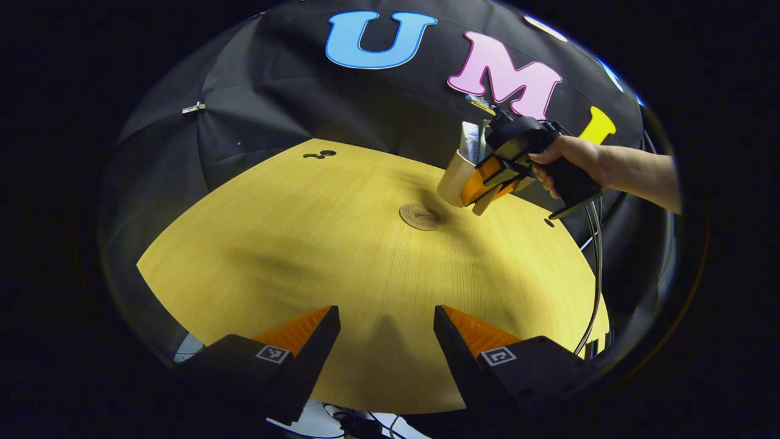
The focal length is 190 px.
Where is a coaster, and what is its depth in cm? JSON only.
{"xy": [419, 216], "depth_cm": 40.1}
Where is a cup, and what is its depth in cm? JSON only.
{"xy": [454, 178], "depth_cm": 31.3}
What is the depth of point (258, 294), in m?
0.191
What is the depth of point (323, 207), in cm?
35.8
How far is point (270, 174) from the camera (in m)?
0.409
